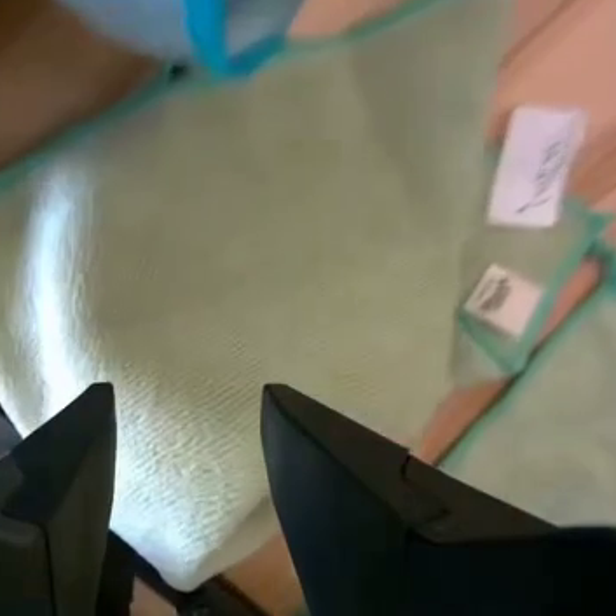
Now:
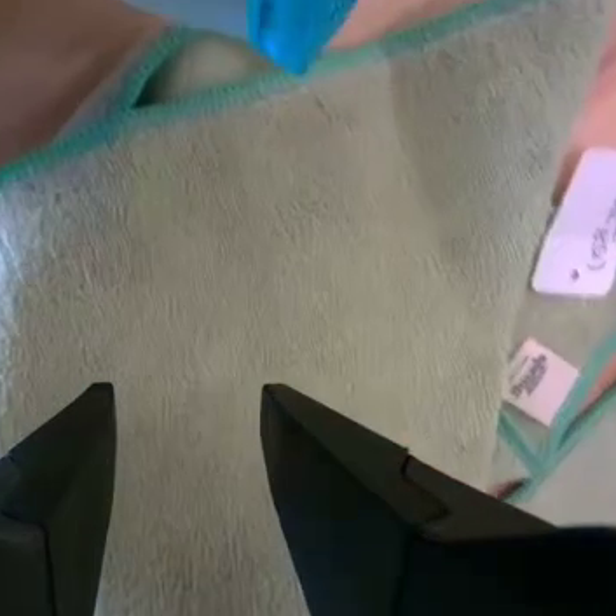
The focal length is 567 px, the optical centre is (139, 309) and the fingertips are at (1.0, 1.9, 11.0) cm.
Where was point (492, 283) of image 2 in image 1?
[442, 207]
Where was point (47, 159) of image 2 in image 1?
[113, 118]
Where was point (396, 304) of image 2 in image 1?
[369, 227]
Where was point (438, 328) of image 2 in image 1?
[402, 243]
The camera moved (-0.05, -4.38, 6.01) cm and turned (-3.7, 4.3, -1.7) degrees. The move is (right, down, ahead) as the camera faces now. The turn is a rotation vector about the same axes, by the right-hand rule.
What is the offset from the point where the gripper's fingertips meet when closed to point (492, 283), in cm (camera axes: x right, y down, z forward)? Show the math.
In image 1: (442, 207)
Lens distortion: small
Without the rotation = (442, 207) rotated by (3.7, -4.3, 1.7) degrees = (396, 181)
Shift in y = 181 - 283 = -102 px
Pixels from centre = 181 - 309 = -128 px
Depth = (focal length × move down - pixels from centre × move ahead) / shift = (567 × (-4.38) - (-128) × 6.01) / (-102) = (-2483.46 - (-769.28)) / (-102) = -1714.18 / (-102) = 16.8 cm
Right of the camera = (x - centre x) × depth / focal length = (492 - 139) × 16.8 / 567 = 10.5 cm
Down from the camera = (y - centre y) × depth / focal length = (283 - 309) × 16.8 / 567 = -0.8 cm
From the fingertips = (right, down, depth) - fingertips = (10.5, -0.8, 16.8) - (1.0, 1.9, 11.0) = (9.5, -2.7, 5.8) cm
Would closing now pinch that exact spot? no
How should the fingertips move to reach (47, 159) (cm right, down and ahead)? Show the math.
In image 1: (113, 118)
Lens distortion: small
Without the rotation = (113, 118) rotated by (3.7, -4.3, 1.7) degrees = (75, 74)
Shift in y = 74 - 159 = -85 px
Pixels from centre = 74 - 309 = -235 px
Depth = (focal length × move down - pixels from centre × move ahead) / shift = (567 × (-4.38) - (-235) × 6.01) / (-85) = (-2483.46 - (-1412.35)) / (-85) = -1071.11 / (-85) = 12.6 cm
Right of the camera = (x - centre x) × depth / focal length = (47 - 139) × 12.6 / 567 = -2.0 cm
Down from the camera = (y - centre y) × depth / focal length = (159 - 309) × 12.6 / 567 = -3.3 cm
From the fingertips = (right, down, depth) - fingertips = (-2.0, -3.3, 12.6) - (1.0, 1.9, 11.0) = (-3.0, -5.2, 1.6) cm
Would closing now pinch that exact spot? no
